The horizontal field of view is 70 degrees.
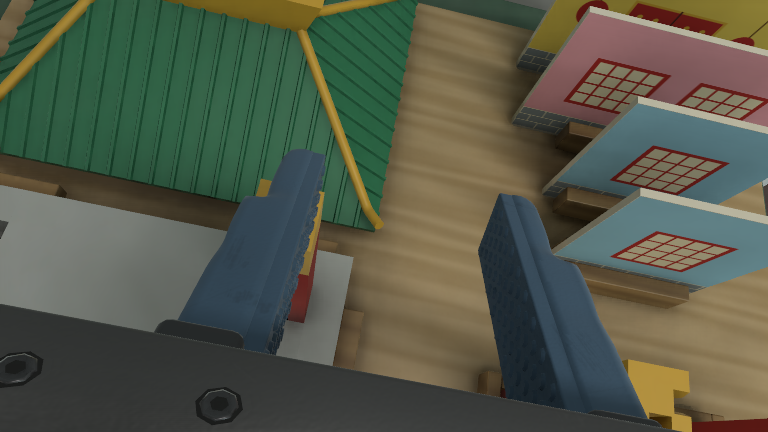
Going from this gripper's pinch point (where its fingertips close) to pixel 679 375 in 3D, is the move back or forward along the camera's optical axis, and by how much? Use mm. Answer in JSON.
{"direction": "forward", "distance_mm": 35}

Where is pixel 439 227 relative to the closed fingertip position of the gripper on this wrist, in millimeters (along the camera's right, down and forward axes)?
(29, 11, 197)

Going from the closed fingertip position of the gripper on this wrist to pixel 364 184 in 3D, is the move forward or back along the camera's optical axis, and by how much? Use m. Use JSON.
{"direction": "forward", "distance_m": 0.171}

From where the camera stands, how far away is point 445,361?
0.318m

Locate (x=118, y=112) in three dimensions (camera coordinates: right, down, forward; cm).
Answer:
(-14.9, -5.8, 30.8)

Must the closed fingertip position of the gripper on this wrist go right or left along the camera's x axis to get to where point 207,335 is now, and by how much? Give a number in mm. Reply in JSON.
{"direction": "left", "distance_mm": 31}

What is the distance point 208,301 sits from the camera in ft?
0.289

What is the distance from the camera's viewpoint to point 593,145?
0.993 ft

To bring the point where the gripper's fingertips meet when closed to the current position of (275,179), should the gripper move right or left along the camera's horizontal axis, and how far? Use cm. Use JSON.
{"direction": "left", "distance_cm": 3.1}

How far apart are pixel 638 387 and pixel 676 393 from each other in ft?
0.050

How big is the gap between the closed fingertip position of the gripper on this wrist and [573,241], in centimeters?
18.0

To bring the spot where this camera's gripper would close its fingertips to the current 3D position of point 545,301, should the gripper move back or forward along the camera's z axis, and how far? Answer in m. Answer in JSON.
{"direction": "back", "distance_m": 0.043}

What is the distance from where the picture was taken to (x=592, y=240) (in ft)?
0.973

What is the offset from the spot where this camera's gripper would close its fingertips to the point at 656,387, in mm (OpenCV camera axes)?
(86, 61, 32)

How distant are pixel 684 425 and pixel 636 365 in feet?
0.077

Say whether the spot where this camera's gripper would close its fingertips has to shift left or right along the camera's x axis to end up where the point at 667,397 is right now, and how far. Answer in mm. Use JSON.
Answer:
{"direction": "right", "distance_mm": 89}

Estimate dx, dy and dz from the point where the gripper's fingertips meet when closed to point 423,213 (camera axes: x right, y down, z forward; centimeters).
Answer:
(1.9, 0.2, 19.9)

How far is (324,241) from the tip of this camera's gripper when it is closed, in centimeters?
17.5

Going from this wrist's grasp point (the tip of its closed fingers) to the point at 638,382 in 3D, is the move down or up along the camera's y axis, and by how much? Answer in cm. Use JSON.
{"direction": "down", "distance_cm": 5.9}

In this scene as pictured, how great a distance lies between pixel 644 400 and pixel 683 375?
0.018m
